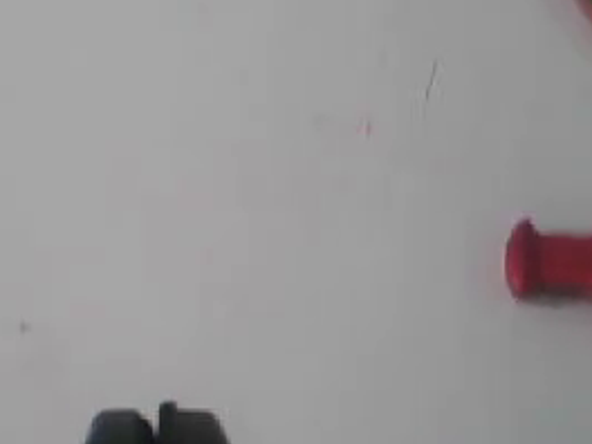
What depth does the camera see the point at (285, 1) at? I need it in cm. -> 44.5 centimeters.
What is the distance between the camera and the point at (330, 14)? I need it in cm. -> 44.1 centimeters.
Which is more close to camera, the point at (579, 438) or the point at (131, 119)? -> The point at (579, 438).
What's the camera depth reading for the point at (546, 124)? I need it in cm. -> 41.1 centimeters.
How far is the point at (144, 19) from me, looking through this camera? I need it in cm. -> 43.8 centimeters.
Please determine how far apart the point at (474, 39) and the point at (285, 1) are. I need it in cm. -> 7.4 centimeters.
